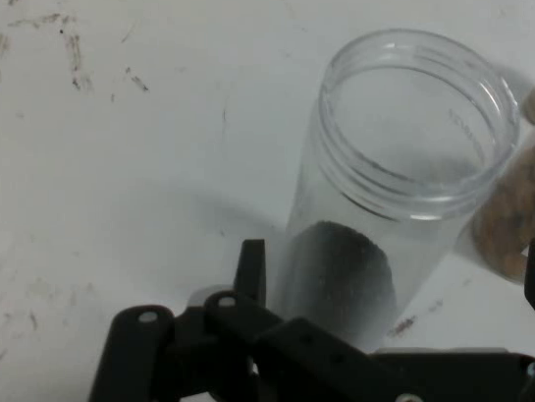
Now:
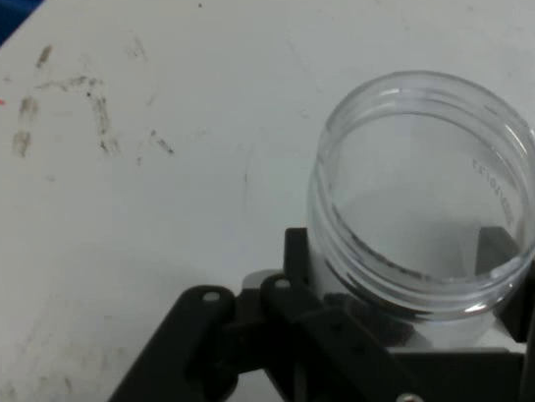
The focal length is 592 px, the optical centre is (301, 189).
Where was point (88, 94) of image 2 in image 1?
[61, 32]
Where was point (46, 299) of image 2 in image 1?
[13, 235]
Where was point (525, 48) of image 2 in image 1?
out of view
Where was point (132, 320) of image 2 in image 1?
[102, 257]
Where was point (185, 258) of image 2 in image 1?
[158, 196]
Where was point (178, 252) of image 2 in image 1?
[151, 189]
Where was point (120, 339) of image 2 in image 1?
[89, 275]
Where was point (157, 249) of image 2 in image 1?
[130, 186]
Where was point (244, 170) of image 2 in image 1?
[223, 109]
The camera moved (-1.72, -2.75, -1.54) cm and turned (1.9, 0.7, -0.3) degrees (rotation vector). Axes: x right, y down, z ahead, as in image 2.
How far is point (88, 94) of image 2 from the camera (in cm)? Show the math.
Same point in image 1: (61, 32)
Lens distortion: small
Corrected for the turn = (61, 32) rotated by (-1.9, -0.7, 0.3) degrees = (55, 51)
Shift in y = 51 - 94 = -43 px
Pixels from centre = 51 - 189 = -138 px
Depth = (focal length · move down - pixels from centre · move ahead) / shift = (592 · (-2.75) - (-138) · (-1.54)) / (-43) = (-1628 - 212.52) / (-43) = -1840.52 / (-43) = 42.8 cm
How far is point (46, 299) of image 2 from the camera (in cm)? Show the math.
Same point in image 1: (13, 235)
Lens distortion: small
Corrected for the turn = (13, 235) rotated by (-1.9, -0.7, 0.3) degrees = (3, 254)
Shift in y = 254 - 299 = -45 px
Pixels from centre = 254 - 189 = 65 px
Depth = (focal length · move down - pixels from centre · move ahead) / shift = (592 · (-2.75) - 65 · (-1.54)) / (-45) = (-1628 - (-100.1)) / (-45) = -1527.9 / (-45) = 34.0 cm
